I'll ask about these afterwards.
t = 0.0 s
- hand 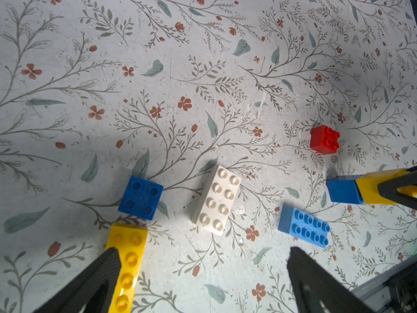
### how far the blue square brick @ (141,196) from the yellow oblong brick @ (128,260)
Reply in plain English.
5.0 cm

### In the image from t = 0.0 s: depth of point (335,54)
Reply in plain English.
Approximately 33.0 cm.

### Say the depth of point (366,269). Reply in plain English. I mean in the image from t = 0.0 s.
It's roughly 28.6 cm from the lens.

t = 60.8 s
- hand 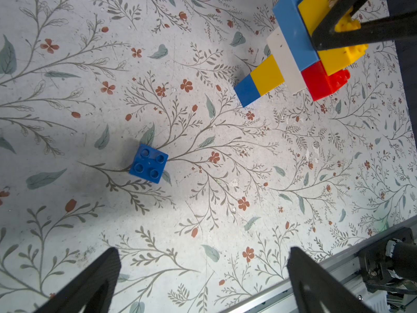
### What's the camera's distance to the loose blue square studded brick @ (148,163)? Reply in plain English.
Approximately 17.9 cm.

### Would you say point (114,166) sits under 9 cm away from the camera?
No.

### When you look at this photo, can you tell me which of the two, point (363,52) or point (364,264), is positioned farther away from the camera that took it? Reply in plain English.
Point (364,264), it's more distant.

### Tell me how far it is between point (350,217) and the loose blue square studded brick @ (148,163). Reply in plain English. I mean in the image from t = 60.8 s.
Around 38.9 cm.

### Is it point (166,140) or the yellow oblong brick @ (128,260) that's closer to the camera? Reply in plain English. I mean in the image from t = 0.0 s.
Going with the yellow oblong brick @ (128,260).

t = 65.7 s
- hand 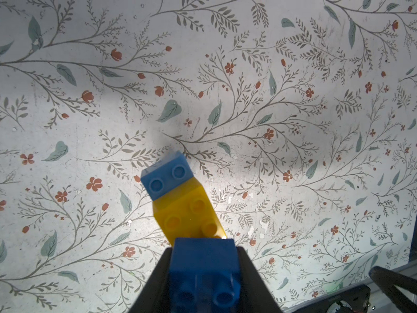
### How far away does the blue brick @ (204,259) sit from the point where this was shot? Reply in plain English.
Approximately 7.7 cm.

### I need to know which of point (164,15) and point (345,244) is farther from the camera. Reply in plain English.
That's point (345,244).

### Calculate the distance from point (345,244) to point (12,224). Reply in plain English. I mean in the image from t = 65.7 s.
About 53.0 cm.

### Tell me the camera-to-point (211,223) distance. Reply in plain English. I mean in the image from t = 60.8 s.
Depth: 22.3 cm.

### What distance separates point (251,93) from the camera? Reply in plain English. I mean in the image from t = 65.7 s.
It's 24.8 cm away.

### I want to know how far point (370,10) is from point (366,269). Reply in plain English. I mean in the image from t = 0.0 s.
About 49.1 cm apart.

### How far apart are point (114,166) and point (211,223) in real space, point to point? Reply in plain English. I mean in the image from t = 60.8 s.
Close to 13.2 cm.

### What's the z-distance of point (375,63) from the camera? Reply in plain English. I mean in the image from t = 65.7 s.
31.2 cm or so.

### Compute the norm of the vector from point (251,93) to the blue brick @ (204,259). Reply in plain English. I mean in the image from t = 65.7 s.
They're about 22.1 cm apart.

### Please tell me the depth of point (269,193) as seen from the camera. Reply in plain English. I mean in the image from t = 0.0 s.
Roughly 23.7 cm from the viewpoint.

